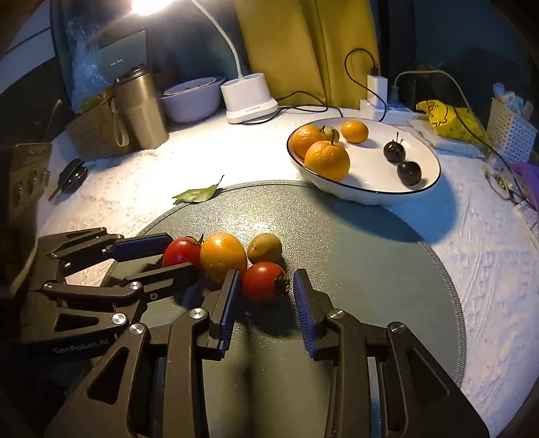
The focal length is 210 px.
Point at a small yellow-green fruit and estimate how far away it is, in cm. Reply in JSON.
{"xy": [264, 248], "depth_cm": 14.0}
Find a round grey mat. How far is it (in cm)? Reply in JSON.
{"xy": [371, 256], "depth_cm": 14.2}
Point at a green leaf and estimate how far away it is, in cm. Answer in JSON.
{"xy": [199, 194], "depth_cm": 21.9}
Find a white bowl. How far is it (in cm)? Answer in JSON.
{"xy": [428, 158], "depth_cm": 18.1}
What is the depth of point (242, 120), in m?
0.354
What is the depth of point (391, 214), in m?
0.166
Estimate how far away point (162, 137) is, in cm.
34.8
